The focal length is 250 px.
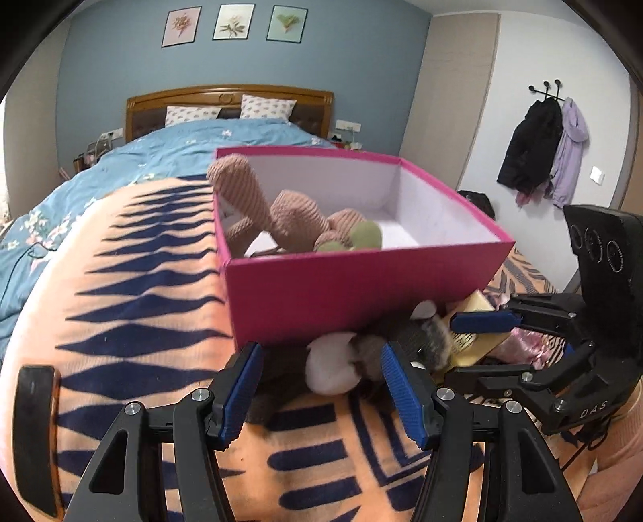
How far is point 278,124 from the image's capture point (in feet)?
4.736

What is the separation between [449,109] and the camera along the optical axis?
1.524 meters

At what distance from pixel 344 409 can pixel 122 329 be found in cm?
20.4

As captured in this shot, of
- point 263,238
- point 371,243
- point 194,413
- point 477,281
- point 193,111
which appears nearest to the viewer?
point 194,413

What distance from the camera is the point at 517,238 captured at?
1.264 metres

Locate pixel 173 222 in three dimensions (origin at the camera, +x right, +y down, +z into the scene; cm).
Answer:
(-21.8, -9.0, 30.7)

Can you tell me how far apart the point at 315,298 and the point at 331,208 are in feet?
0.903

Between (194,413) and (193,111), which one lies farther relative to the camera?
(193,111)

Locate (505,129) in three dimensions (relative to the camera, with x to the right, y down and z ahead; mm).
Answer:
(1286, -1084, 1129)

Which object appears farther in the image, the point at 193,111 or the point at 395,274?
the point at 193,111

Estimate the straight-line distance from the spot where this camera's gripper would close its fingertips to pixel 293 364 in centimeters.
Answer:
3.6

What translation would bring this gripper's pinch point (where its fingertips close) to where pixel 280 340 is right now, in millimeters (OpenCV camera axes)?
(-28, 3, 30)

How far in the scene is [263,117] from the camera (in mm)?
1461

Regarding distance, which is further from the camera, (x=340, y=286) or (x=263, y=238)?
(x=263, y=238)

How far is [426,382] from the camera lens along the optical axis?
0.258 feet

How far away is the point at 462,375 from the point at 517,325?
3.02 inches

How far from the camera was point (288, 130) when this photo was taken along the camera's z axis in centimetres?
143.0

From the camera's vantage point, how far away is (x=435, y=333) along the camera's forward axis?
6.56 inches

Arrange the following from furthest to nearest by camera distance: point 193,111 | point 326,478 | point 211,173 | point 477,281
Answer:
point 193,111 → point 477,281 → point 211,173 → point 326,478

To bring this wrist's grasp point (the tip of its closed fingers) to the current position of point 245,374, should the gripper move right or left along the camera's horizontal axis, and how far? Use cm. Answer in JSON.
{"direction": "left", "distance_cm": 3.0}

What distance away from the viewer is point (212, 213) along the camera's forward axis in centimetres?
33.3

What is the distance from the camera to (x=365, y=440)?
0.149 meters

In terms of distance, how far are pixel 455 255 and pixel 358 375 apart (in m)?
0.114

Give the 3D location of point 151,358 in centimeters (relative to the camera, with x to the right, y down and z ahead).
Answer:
(-13.8, 6.1, 15.8)

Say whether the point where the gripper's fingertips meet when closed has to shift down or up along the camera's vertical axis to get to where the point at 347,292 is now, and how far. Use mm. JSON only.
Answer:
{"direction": "up", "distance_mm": 29}

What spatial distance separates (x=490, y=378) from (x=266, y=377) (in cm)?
13.5

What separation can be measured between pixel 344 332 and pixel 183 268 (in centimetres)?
18.8
